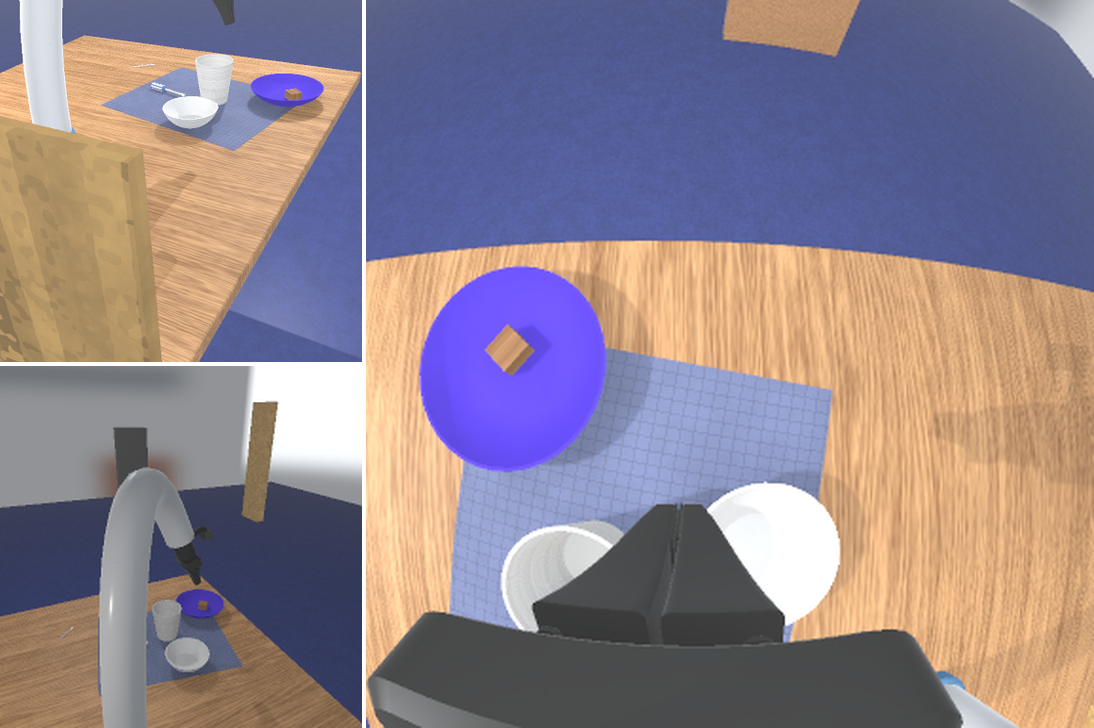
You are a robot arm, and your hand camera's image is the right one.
How far must the fingertips go to be at the block located at x=508, y=350, in millimeters?
Answer:
256 mm
Along the approach vector, what's the offset from the TCP to the bowl located at x=782, y=543, in millimeters?
Answer:
180 mm
In the robot's wrist image, does the tool tip move up or down to aim at the bowl located at x=782, y=543?
Answer:
down
can u tell if the bowl located at x=782, y=543 is left or right of gripper
Answer:
right
